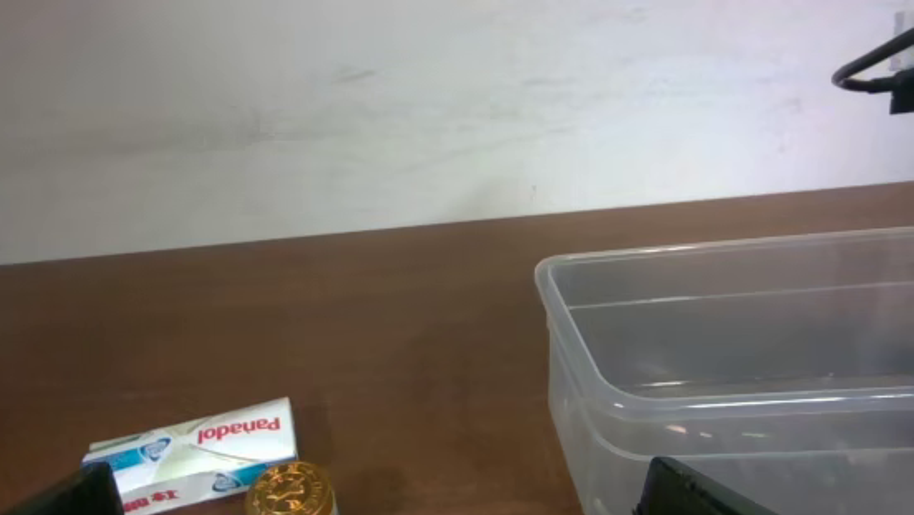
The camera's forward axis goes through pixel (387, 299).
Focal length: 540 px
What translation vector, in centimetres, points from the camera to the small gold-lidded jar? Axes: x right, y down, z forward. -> (-4.3, 9.1, 23.8)
